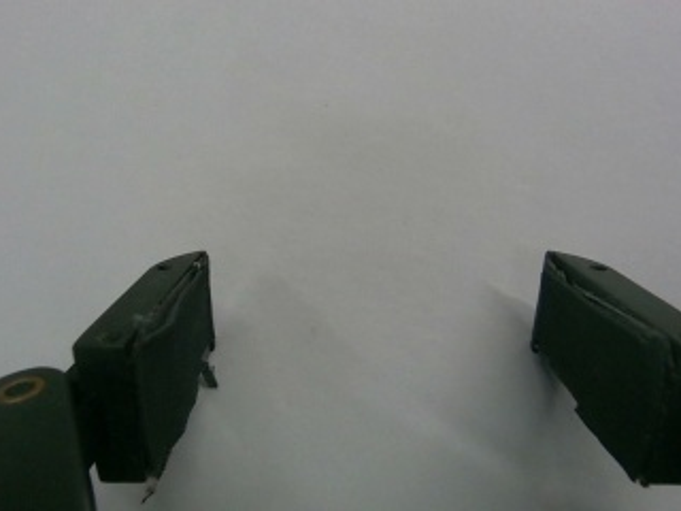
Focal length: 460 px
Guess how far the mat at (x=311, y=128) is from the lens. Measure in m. around 0.141 meters
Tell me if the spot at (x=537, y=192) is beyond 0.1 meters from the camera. yes
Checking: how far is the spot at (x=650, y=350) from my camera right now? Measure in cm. around 6.5 centimeters
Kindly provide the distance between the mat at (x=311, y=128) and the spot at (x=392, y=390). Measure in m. around 0.080 meters
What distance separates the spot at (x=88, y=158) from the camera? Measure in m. around 0.135 meters
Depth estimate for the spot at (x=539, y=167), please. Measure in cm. around 13.6 centimeters
